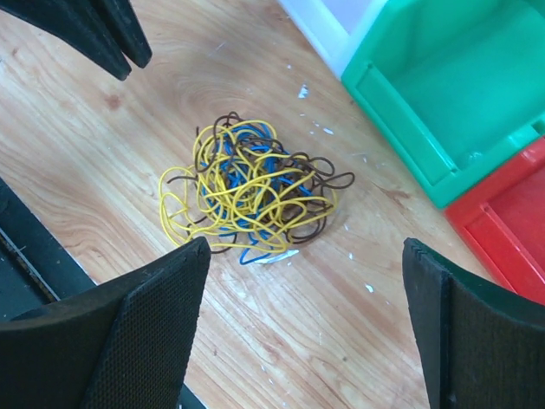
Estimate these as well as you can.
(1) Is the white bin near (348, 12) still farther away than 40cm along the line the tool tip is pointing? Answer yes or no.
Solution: No
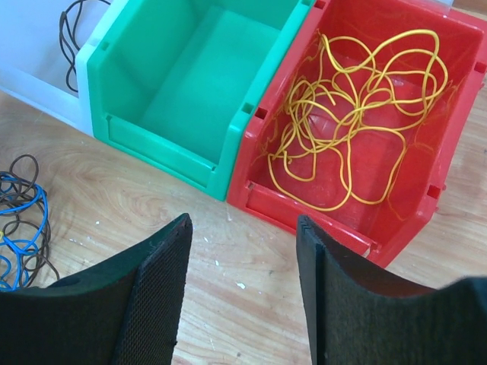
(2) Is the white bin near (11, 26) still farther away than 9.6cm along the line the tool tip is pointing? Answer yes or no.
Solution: Yes
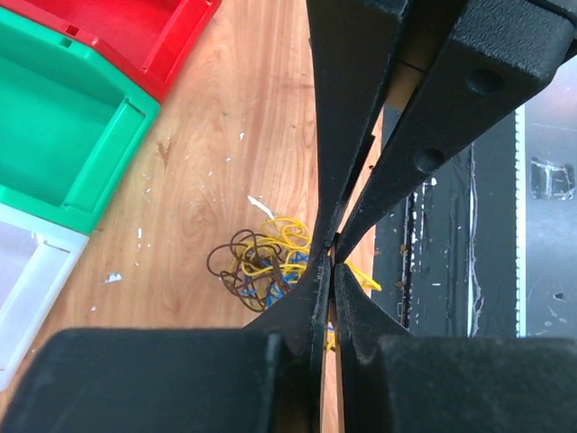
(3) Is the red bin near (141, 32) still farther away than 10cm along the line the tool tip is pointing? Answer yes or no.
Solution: Yes
